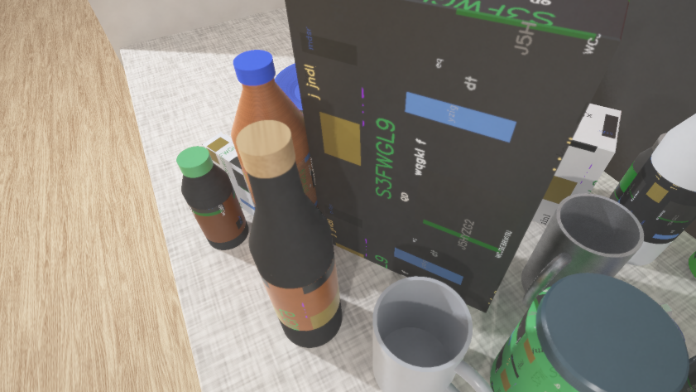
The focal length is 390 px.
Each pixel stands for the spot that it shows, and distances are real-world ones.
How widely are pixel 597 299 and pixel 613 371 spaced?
0.044 metres

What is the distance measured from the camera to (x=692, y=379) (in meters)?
0.296

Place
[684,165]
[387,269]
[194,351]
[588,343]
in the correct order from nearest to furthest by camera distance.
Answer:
[588,343]
[684,165]
[194,351]
[387,269]

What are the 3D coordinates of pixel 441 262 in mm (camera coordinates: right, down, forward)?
(87, 61, 361)

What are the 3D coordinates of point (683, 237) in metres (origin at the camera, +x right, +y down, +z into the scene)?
(0.373, 0.046, 0.429)

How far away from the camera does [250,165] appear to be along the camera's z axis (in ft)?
0.703

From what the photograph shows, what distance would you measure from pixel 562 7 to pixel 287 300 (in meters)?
0.254

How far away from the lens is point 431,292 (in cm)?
31.7

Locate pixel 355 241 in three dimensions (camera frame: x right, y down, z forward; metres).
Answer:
(0.008, 0.048, 0.415)

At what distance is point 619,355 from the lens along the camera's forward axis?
0.732ft

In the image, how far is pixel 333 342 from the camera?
1.221 feet

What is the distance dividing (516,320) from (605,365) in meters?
0.160

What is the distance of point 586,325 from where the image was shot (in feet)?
0.774

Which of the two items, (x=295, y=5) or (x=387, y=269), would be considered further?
(x=387, y=269)

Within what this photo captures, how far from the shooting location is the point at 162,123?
0.610 meters

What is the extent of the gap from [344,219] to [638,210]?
28.2 centimetres

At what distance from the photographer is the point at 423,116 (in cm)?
25.8

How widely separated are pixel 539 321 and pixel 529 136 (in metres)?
0.116

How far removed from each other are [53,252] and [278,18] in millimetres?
1272

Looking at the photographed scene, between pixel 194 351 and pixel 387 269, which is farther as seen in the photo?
pixel 387 269

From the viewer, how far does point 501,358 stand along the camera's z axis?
312mm

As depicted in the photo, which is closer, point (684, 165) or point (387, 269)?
point (684, 165)

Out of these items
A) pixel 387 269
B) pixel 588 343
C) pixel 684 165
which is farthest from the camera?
pixel 387 269
